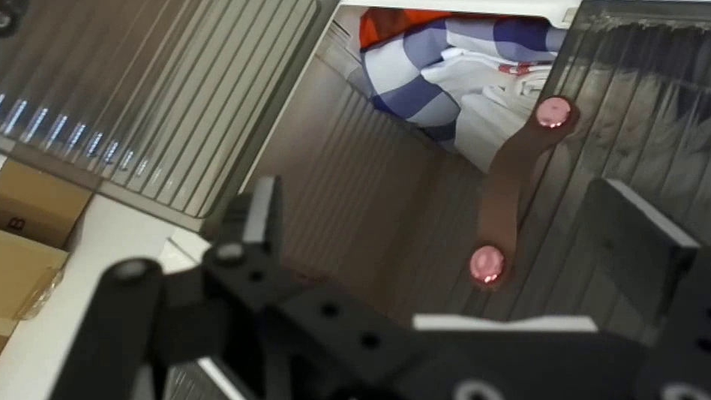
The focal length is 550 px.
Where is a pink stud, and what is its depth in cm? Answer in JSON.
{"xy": [487, 257], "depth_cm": 24.3}
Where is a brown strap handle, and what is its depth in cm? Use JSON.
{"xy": [551, 123], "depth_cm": 25.2}
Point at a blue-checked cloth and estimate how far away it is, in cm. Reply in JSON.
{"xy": [517, 40], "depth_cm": 36.3}
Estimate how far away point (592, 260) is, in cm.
22.5
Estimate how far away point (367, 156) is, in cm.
52.4
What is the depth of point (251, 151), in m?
0.40
